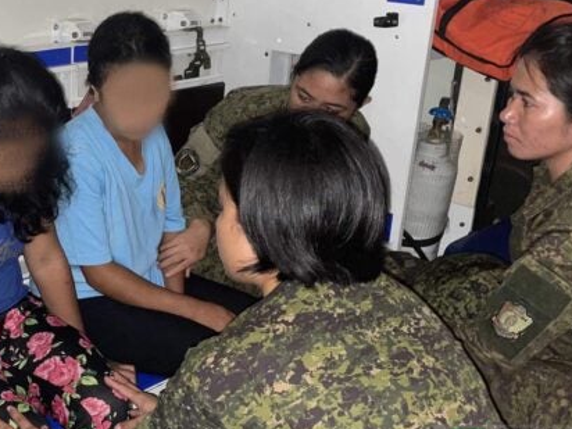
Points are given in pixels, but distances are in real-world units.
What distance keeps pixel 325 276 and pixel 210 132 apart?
141 centimetres

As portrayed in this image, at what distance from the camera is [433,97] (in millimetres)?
3334

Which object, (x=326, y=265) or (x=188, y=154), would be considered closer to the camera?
(x=326, y=265)

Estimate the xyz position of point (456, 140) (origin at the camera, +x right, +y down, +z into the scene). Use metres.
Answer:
(0.69, -0.30, 3.15)

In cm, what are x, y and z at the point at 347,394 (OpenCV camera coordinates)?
(7, 22, 93)

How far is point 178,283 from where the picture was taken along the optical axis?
201 centimetres

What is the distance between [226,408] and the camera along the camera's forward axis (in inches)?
36.2

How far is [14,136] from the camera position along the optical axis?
4.14 feet

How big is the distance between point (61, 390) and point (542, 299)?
3.20 ft

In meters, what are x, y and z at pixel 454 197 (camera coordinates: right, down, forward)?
(0.71, -0.07, 3.29)

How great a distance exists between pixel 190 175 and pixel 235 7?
2.66 ft

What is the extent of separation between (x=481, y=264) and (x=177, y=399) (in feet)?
4.53

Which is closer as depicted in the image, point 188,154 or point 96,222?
point 96,222

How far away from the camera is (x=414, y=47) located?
2504 millimetres

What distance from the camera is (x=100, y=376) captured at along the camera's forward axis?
1514mm

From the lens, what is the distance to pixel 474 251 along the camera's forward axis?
7.98ft

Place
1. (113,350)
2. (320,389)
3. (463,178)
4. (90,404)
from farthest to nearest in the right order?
(463,178)
(113,350)
(90,404)
(320,389)

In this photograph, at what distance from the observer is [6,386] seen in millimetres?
1419

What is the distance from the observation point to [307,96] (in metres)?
2.07

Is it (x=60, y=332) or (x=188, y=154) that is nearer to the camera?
(x=60, y=332)

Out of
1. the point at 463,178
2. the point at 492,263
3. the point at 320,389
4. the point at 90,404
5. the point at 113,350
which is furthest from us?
the point at 463,178

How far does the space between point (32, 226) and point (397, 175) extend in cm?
148

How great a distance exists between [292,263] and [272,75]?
194 centimetres
